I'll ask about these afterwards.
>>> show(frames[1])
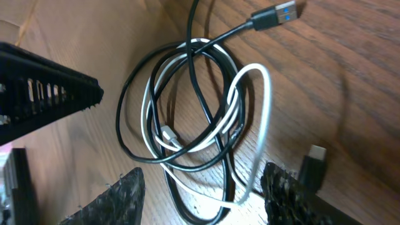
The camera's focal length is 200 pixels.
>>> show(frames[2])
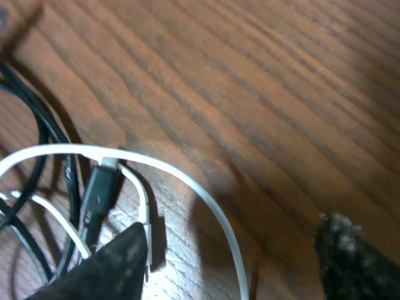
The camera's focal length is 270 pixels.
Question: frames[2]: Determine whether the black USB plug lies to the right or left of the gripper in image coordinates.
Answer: Left.

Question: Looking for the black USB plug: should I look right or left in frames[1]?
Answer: Right.

